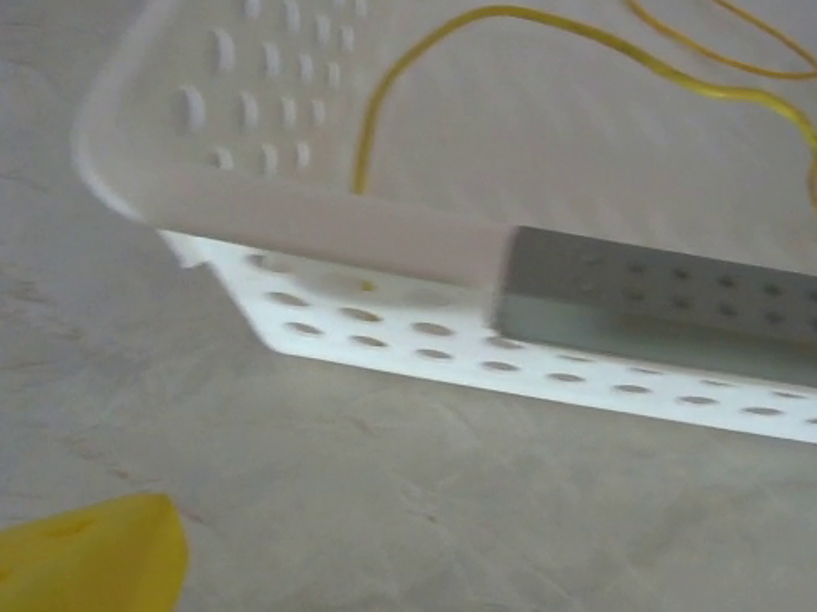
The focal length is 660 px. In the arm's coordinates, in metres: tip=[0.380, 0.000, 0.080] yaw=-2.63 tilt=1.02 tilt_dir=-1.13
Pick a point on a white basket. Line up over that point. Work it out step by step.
White basket: at (221, 118)
Spot straight below the gripper: (481, 589)
Gap right in the picture ≈ -0.056 m
Gap up in the picture ≈ 0.073 m
Picture right, in the arm's axes = (cos(yaw), sin(yaw)) = (cos(-2.63), sin(-2.63)) = (-0.872, -0.490)
Picture up, in the arm's axes = (-sin(yaw), cos(yaw)) = (0.490, -0.872)
Move = gap right × picture right + gap up × picture up = -0.056 × (-0.872, -0.490) + 0.073 × (0.490, -0.872) = (0.085, -0.036) m
Target = tip + move = (0.380, 0.000) + (0.085, -0.036) = (0.465, -0.036) m
Length of the move = √(0.085² + (-0.036)²) = 0.092 m
Lined up before the move (within 0.02 m)? 0.092 ≥ 0.02, so no
